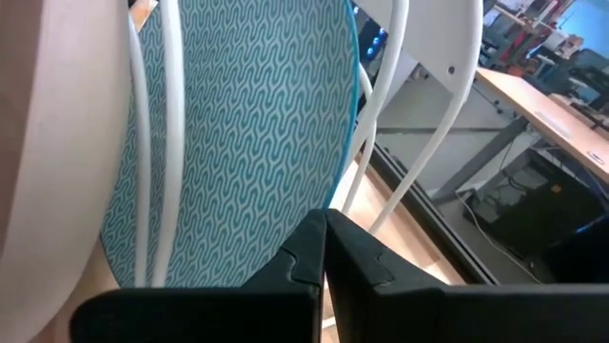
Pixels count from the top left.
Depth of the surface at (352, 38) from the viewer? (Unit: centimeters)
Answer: 11.5 centimeters.
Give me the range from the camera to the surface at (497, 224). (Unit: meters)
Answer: 1.942 meters.
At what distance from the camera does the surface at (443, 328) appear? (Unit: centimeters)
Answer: 3.6 centimeters.
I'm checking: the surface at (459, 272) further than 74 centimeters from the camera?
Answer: No.
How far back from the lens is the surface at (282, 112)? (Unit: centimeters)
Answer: 12.7 centimeters.
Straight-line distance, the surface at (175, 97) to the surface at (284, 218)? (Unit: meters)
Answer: 0.063 meters.
